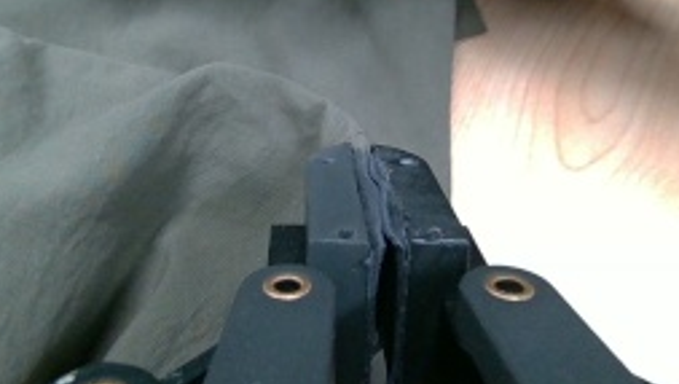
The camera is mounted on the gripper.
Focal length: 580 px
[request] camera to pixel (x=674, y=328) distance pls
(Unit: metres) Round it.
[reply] Depth: 0.16 m.
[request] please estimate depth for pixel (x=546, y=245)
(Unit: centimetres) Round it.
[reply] Approximately 16 cm.
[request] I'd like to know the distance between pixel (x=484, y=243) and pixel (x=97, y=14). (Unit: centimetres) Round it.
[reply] 11 cm or so.
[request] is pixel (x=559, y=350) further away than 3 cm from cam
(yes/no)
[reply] yes
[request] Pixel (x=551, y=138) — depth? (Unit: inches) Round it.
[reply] 7 in from the camera.
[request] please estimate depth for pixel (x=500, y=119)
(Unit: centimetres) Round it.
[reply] It's roughly 17 cm from the lens.
